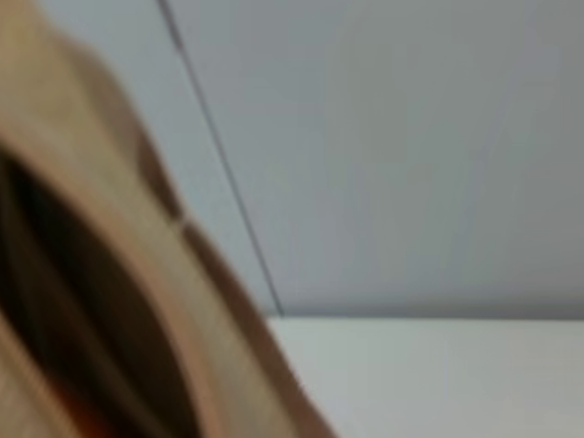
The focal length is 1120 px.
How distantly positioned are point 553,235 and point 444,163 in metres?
0.062

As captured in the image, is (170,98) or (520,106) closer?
(520,106)

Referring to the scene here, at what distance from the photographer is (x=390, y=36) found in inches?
20.90

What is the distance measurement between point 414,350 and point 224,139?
158 mm

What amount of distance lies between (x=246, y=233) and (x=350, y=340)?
9.1 cm

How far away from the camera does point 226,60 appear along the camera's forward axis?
1.975 feet

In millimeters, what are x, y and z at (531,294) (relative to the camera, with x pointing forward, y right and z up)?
(555, 118, -37)

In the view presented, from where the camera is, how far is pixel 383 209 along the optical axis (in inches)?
22.98

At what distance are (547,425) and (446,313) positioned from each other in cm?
11.3

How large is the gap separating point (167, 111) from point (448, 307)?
0.194 m

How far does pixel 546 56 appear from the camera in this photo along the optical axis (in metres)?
0.490

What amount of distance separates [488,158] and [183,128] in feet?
0.631

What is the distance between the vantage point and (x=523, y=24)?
0.489 meters

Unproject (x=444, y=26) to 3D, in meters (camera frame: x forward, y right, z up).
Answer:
(0.512, 0.071, 0.089)

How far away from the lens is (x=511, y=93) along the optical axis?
508 millimetres

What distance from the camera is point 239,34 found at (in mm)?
586

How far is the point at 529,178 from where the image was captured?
52.2cm

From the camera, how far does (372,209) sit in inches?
23.18

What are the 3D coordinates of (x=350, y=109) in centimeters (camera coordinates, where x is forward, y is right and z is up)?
(56.5, 3.0, 5.5)
